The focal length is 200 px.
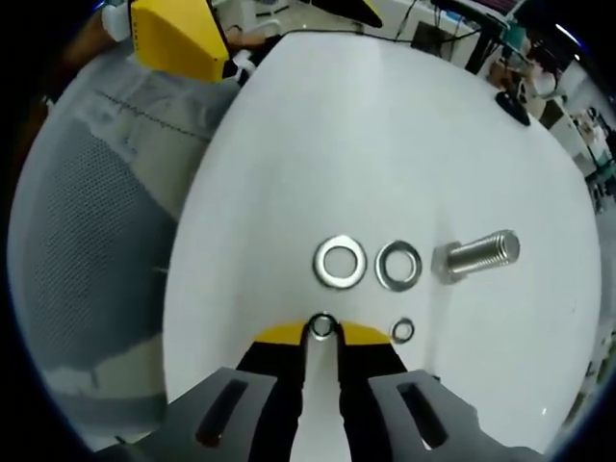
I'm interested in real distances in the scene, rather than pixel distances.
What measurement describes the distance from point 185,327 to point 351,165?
0.182m

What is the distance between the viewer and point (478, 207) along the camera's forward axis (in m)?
0.144

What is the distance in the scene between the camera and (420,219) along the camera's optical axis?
0.140 meters

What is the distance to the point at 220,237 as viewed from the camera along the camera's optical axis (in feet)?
0.454

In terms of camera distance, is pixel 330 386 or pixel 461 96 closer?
pixel 330 386

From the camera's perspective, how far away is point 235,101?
0.180 m

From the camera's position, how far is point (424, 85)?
192mm

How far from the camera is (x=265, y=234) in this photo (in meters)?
0.139

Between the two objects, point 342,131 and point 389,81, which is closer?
point 342,131

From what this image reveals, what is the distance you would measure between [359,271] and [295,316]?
5.0 centimetres

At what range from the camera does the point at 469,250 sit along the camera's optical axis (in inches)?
3.89

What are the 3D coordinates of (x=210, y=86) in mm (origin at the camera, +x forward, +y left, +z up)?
(169, 125, 177)

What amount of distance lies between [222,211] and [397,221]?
13.1cm

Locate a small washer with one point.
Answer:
[324,319]

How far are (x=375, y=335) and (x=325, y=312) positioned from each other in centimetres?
4.4

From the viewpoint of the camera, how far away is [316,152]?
0.156m

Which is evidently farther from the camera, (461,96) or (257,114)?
(461,96)

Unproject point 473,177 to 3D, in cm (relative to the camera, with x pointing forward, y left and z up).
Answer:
(15.2, -15.5, 5.7)
